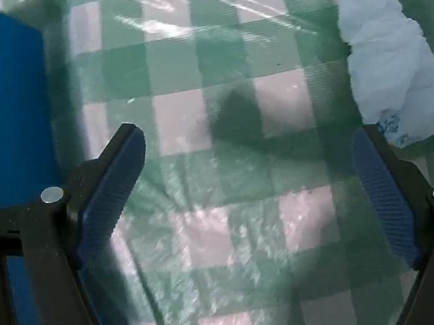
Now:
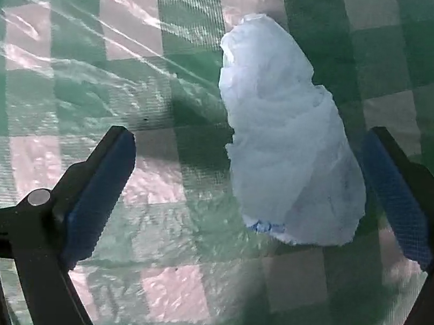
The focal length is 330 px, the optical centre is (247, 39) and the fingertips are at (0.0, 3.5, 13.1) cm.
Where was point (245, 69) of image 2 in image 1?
[359, 3]
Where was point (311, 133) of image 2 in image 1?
[411, 39]
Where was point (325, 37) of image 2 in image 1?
out of view
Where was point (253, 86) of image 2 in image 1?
[367, 14]
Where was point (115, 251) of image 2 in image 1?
[253, 183]
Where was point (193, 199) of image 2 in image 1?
[320, 119]
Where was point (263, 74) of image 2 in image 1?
[373, 5]
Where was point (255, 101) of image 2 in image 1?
[370, 23]
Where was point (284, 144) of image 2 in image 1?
[396, 45]
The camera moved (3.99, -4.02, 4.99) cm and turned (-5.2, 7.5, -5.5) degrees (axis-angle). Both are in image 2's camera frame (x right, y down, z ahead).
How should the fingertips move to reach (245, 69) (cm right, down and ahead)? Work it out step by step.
Match in image 1: (359, 3)
Lens distortion: small
Without the rotation = (359, 3) rotated by (5.2, -7.5, 5.5) degrees = (318, -17)
Parallax in y = -17 − 69 = -86 px
Pixels from centre = -17 − 39 = -56 px
Depth = (focal length × move down − pixels from centre × move ahead) / parallax = (330 × (-4.02) − (-56) × 4.99) / (-86) = (-1326.6 − (-279.44)) / (-86) = -1047.16 / (-86) = 12.2 cm
Right of the camera = (x − centre x) × depth / focal length = (245 − 247) × 12.2 / 330 = -0.1 cm
Down from the camera = (y − centre y) × depth / focal length = (69 − 39) × 12.2 / 330 = 1.1 cm
Offset = (right, down, depth) − fingertips = (-0.1, 1.1, 12.2) − (0.0, 3.5, 13.1) = (-0.1, -2.4, -0.9) cm
Between the fingers? no
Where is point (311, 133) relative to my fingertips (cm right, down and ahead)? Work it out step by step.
Match in image 1: (411, 39)
Lens distortion: large, but it has little effect on this depth
Without the rotation = (411, 39) rotated by (5.2, -7.5, 5.5) degrees = (361, 23)
Parallax in y = 23 − 133 = -110 px
Pixels from centre = 23 − 39 = -16 px
Depth = (focal length × move down − pixels from centre × move ahead) / parallax = (330 × (-4.02) − (-16) × 4.99) / (-110) = (-1326.6 − (-79.84)) / (-110) = -1246.76 / (-110) = 11.3 cm
Right of the camera ≈ 2.3 cm
Down from the camera ≈ 3.4 cm
Offset = (right, down, depth) − fingertips = (2.3, 3.4, 11.3) − (0.0, 3.5, 13.1) = (2.3, -0.1, -1.8) cm
Between the fingers? maybe
